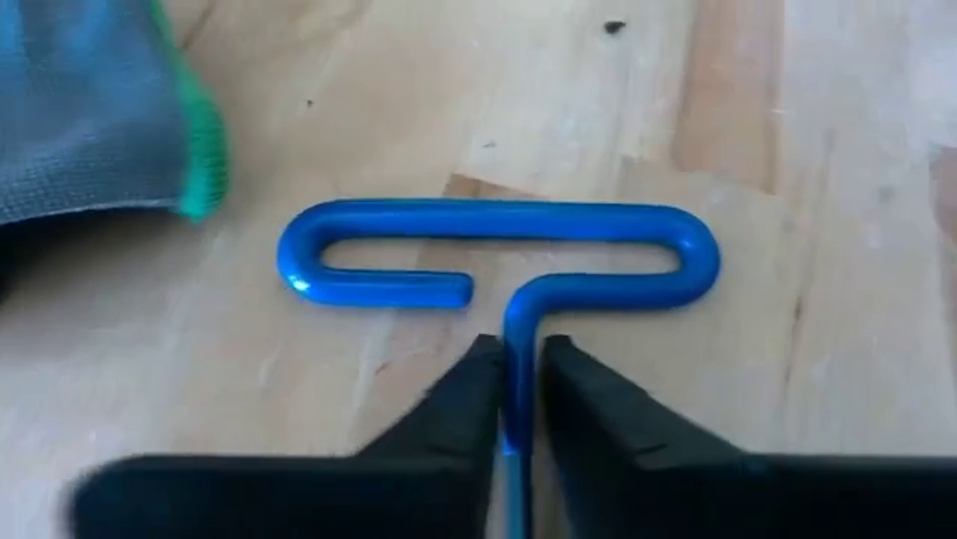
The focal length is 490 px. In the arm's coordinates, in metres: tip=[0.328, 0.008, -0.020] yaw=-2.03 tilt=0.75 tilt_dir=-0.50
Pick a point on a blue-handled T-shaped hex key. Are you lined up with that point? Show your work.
Blue-handled T-shaped hex key: pixel (501, 220)
Going straight down, the gripper lands at: (526, 357)
Gap right in the image ≈ -0.006 m
Gap up in the image ≈ 0.026 m
Image right, in the arm's axes = (cos(yaw), sin(yaw)) = (cos(-2.03), sin(-2.03)) = (-0.443, -0.896)
Image up, in the arm's axes = (-sin(yaw), cos(yaw)) = (0.896, -0.443)
Move = gap right × image right + gap up × image up = -0.006 × (-0.443, -0.896) + 0.026 × (0.896, -0.443) = (0.026, -0.006) m
New position = tip + move = (0.328, 0.008) + (0.026, -0.006) = (0.354, 0.002) m
Length of the move = √(0.026² + (-0.006)²) = 0.027 m
Lined up (within 0.02 m)? 0.027 ≥ 0.02, so no
